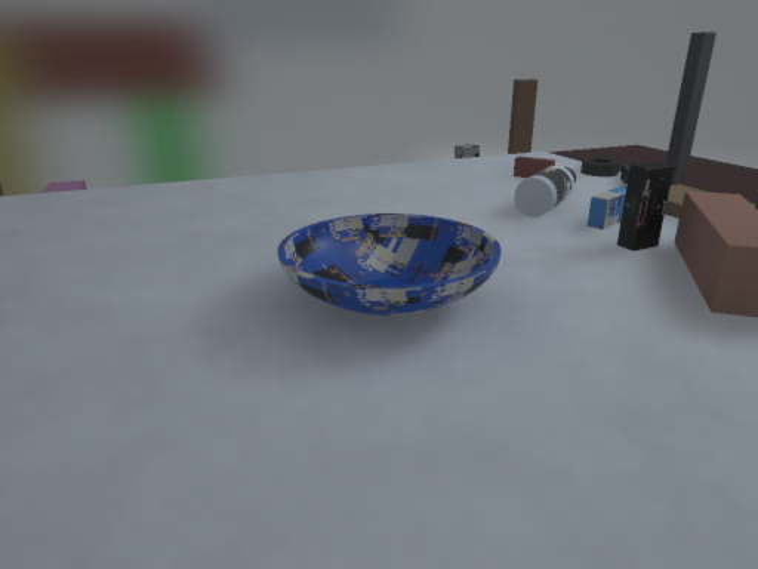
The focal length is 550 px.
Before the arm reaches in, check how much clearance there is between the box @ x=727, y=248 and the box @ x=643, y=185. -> 0.7 inches
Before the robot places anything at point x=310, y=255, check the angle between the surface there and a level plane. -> 45°
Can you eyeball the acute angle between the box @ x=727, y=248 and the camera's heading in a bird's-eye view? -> 18°
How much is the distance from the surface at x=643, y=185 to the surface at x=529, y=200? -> 5.7 inches
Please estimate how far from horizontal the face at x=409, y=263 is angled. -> 29°
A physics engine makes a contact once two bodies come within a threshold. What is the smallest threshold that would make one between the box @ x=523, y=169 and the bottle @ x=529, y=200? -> 3.1 inches
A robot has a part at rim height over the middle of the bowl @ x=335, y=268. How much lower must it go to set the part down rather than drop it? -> 1.7 inches
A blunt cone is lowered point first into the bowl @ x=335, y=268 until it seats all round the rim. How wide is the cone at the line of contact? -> 6.2 inches
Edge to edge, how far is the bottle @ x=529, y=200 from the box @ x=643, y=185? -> 3.8 inches
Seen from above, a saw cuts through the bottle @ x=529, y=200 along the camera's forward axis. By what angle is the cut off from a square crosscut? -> 56°
